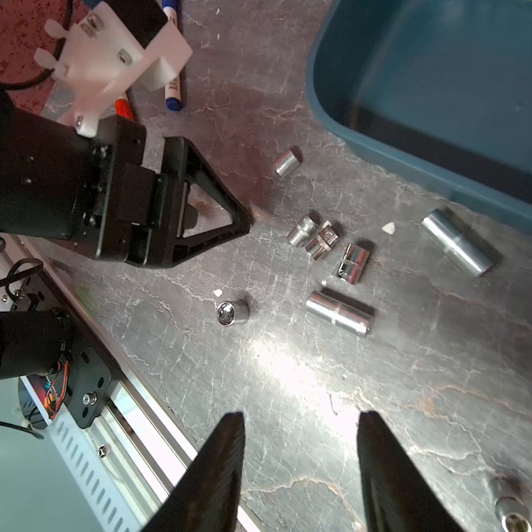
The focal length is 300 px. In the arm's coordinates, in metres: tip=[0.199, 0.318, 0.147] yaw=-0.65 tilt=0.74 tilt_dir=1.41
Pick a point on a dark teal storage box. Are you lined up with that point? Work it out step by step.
Dark teal storage box: pixel (444, 85)
Where the gripper would land, going straight down: (371, 369)
Offset right in the image ≈ 0.061 m
Offset up in the image ≈ 0.189 m
Image right, in the arm's axes = (cos(yaw), sin(yaw)) = (cos(-0.65), sin(-0.65)) = (0.796, -0.605)
Image up, in the arm's axes = (-sin(yaw), cos(yaw)) = (0.605, 0.796)
Move = offset right × image right + offset up × image up = 0.061 × (0.796, -0.605) + 0.189 × (0.605, 0.796) = (0.163, 0.114) m
Target = tip + move = (0.199, 0.318) + (0.163, 0.114) = (0.362, 0.432) m
Length of the move = √(0.163² + 0.114²) = 0.199 m
Lined up (within 0.02 m)? 0.199 ≥ 0.02, so no
